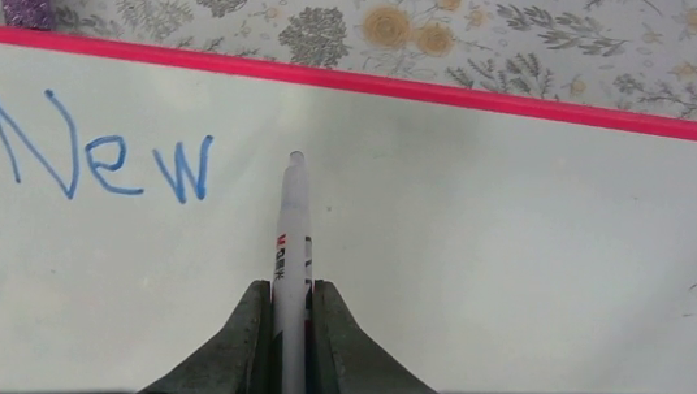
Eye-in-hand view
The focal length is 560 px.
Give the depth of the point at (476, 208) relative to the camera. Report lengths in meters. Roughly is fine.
Looks like 0.23 meters.
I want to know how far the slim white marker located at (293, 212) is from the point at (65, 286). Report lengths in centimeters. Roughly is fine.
18 centimeters or so.
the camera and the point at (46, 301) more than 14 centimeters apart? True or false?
true
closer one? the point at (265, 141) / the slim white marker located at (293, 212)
The slim white marker located at (293, 212) is closer to the camera.
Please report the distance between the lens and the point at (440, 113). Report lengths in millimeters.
Somewhere near 211 millimeters.
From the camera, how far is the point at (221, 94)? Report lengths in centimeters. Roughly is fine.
The point at (221, 94) sits about 21 centimeters away.
